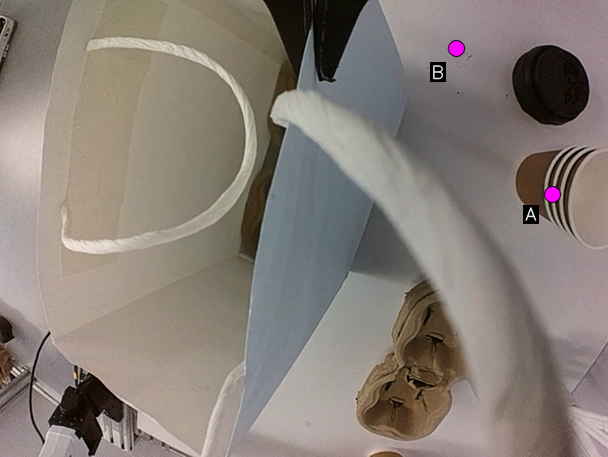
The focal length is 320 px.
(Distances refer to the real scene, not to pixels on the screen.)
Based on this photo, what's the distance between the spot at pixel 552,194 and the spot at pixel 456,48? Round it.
approx. 19 centimeters
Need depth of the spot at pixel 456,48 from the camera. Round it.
approx. 30 centimeters
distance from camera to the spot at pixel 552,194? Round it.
approx. 23 centimeters
